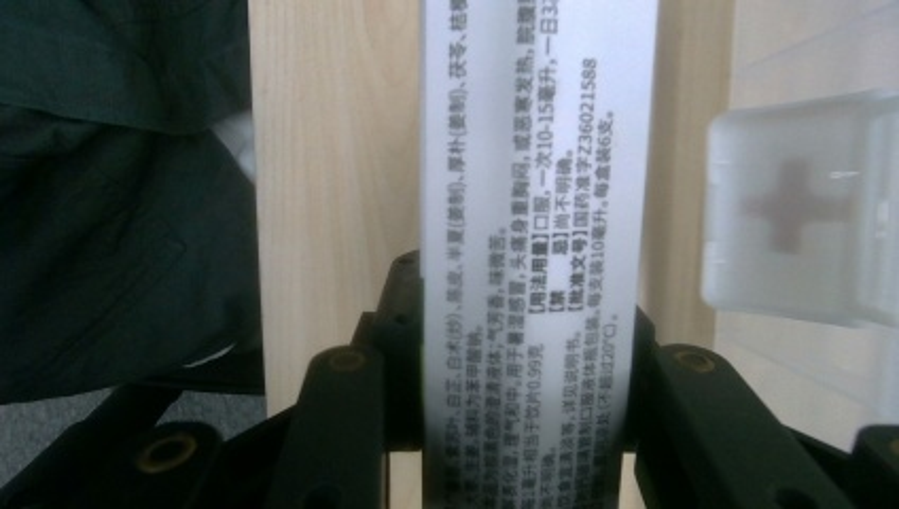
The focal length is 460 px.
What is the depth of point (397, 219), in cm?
21.1
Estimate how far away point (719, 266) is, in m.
0.164
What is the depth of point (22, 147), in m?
0.214
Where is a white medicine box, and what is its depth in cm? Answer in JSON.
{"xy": [531, 213], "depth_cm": 6.1}
